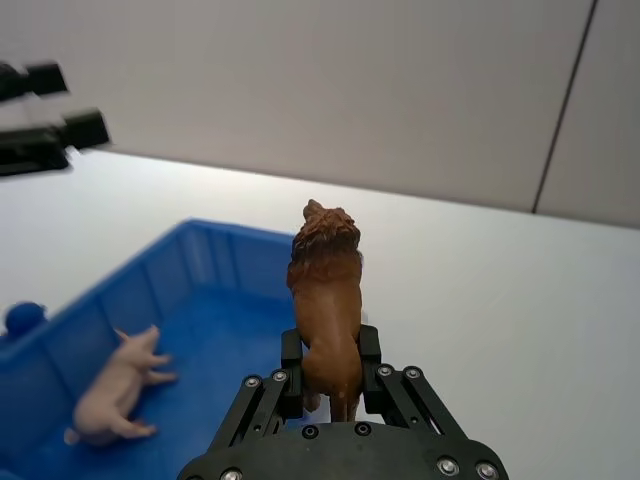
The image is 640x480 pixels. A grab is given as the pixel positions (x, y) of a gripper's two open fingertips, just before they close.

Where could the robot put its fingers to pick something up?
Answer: [[82, 460], [175, 356]]

